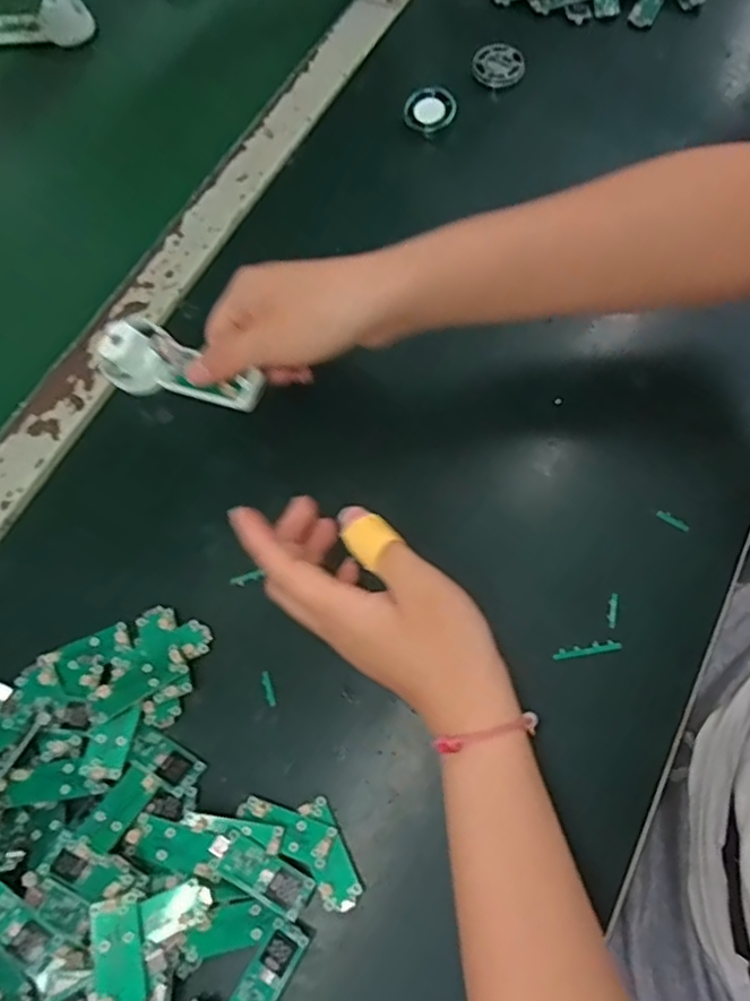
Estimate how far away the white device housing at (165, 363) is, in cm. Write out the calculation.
Endpoints: (99, 338), (252, 411)
True size: about 9.2 cm
Size in pixels = sqrt((252 - 99)^2 + (411 - 338)^2) = 170 px
Focal length: about 650 px
Depth = focal length * true size / size in pixels = 650 * 9.2 / 170 = 35.2 cm
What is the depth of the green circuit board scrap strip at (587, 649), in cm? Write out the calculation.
Endpoints: (553, 655), (622, 644)
True size: about 3.8 cm
Size in pixels = sqrt((622 - 553)^2 + (655 - 644)^2) = 70 px
Depth = focal length * true size / size in pixels = 650 * 3.8 / 70 = 35.3 cm
